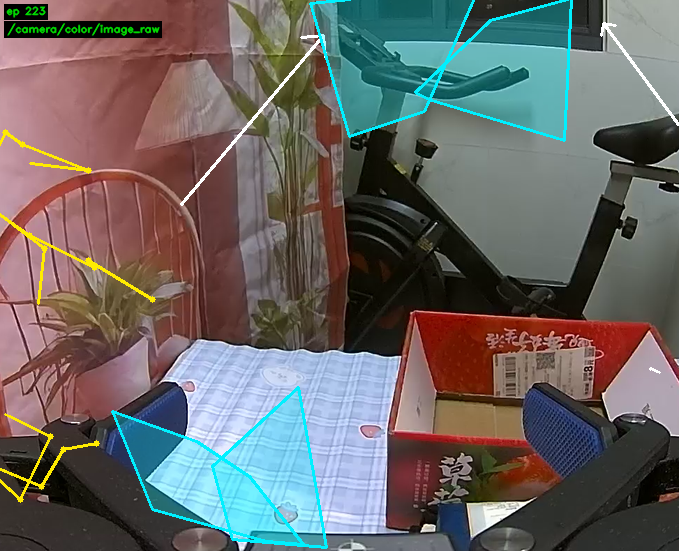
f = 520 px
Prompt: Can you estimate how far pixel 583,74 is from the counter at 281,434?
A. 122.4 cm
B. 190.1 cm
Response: A

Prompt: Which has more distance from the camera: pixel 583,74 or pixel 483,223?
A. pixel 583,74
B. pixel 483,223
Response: B

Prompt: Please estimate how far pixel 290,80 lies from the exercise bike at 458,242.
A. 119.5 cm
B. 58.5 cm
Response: B

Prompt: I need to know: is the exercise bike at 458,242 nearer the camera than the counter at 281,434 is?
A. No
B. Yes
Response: A

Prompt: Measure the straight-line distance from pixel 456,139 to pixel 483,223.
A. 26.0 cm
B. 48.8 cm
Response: A

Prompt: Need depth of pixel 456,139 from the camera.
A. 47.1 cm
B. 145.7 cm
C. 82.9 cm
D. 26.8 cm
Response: B

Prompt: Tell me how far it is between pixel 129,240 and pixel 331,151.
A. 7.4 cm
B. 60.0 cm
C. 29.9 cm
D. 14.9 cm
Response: B

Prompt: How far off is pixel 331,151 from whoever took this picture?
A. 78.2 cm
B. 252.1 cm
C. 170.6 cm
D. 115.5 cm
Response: D

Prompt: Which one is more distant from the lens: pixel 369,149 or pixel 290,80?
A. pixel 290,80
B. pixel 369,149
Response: B

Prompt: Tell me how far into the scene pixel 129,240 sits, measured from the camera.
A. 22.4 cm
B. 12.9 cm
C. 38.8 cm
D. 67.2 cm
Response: D

